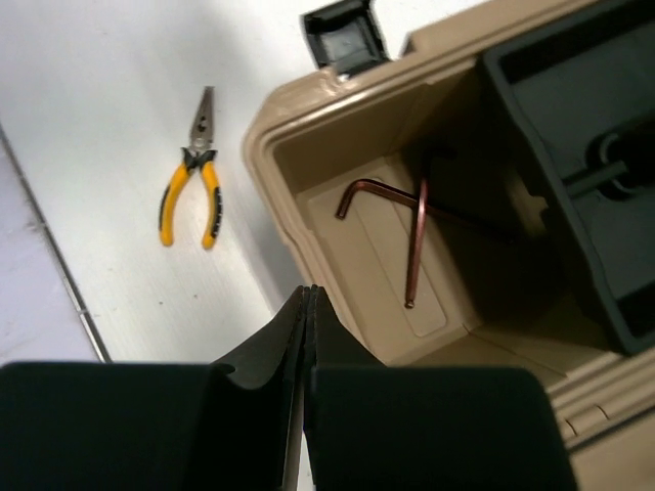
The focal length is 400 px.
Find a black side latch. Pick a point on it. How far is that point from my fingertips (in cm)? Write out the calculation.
Where the fingertips would meet: at (310, 296), depth ≈ 14.9 cm
Black side latch: at (342, 33), depth ≈ 27.7 cm
Forward = object depth − fingertip depth = 27.7 − 14.9 = 12.8 cm
Right of the fingertips ≈ 1.6 cm
Down from the fingertips ≈ -16.8 cm
Total distance = √(forward² + right² + down²) = √(12.8² + 1.6² + (-16.8)²) = 21.2 cm
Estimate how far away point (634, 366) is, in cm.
23.2
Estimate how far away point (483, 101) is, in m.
0.264
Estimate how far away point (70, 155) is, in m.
0.398
